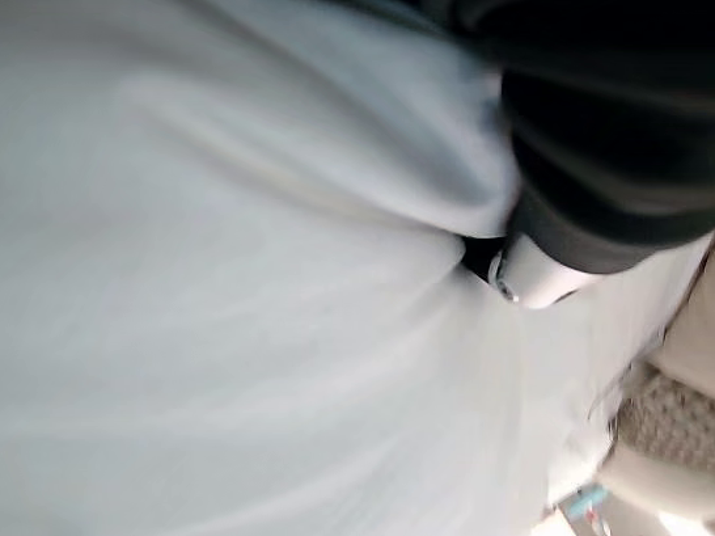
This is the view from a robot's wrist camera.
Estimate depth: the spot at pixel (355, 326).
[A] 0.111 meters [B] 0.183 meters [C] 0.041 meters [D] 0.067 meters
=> [A]
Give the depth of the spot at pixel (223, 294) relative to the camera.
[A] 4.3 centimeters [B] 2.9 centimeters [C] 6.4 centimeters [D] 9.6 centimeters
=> [D]
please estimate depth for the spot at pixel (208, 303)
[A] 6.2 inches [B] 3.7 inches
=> [B]
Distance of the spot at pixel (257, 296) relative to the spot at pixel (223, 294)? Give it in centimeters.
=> 0.8 centimeters.
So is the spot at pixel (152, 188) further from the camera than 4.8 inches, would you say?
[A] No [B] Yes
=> [A]
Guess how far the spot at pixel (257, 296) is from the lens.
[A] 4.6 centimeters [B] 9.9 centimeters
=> [B]
